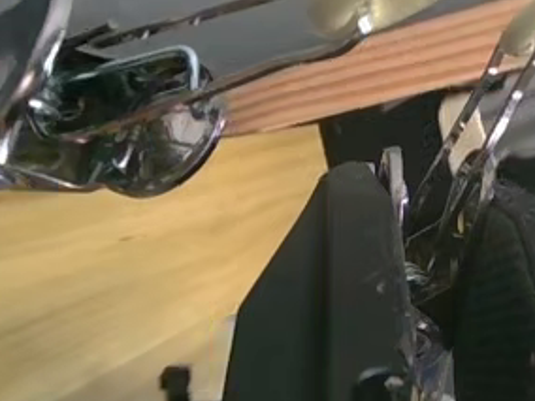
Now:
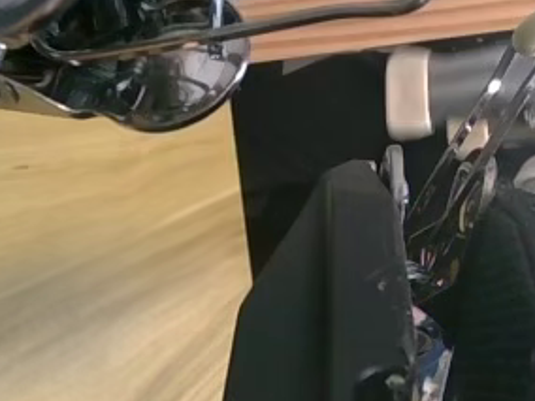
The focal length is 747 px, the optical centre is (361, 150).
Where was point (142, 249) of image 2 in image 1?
hidden
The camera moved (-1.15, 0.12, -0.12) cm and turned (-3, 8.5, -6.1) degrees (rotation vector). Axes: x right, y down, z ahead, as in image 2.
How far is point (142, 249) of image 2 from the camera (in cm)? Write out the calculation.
In image 1: hidden, so can't triangulate
Depth by eye ≈ 43.7 cm
